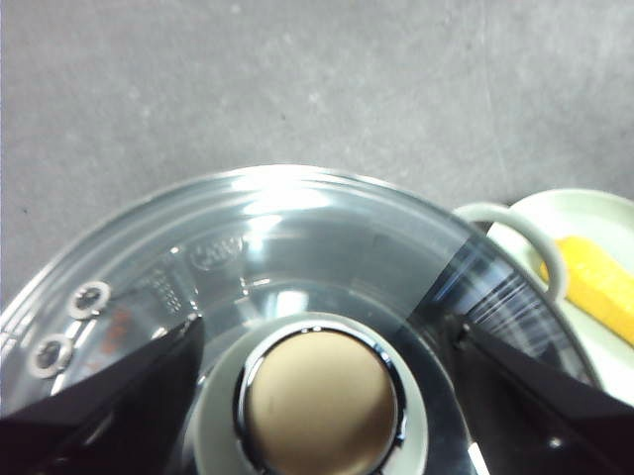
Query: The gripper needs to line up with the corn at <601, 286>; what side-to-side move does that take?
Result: Right by 19.6 cm
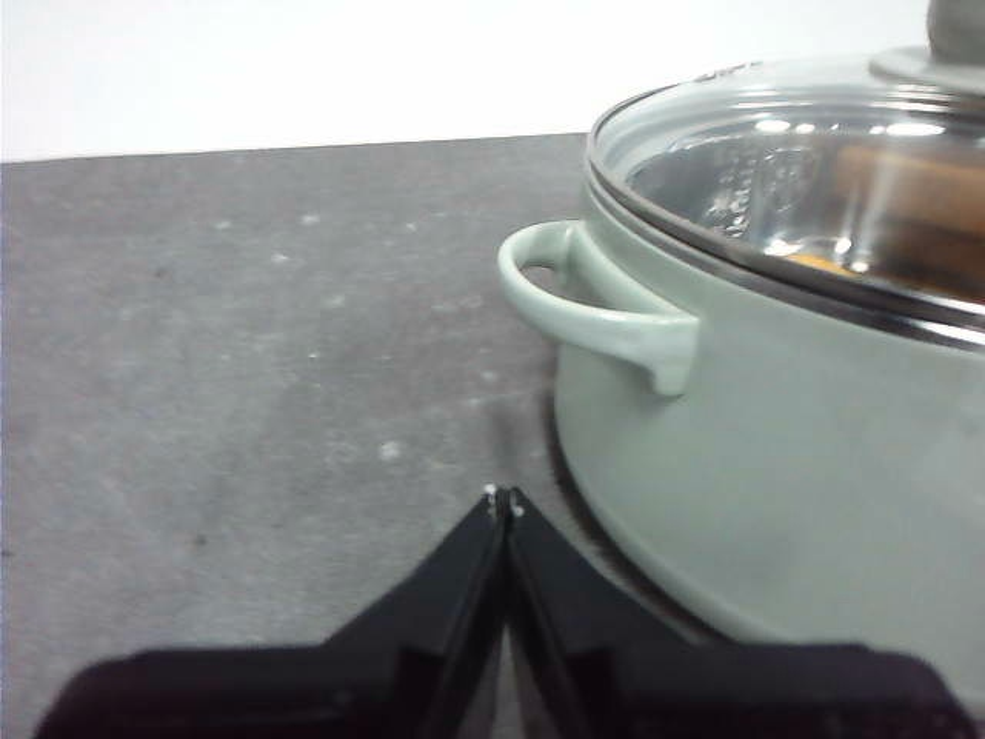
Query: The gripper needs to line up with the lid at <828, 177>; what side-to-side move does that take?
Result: Right by 15.1 cm
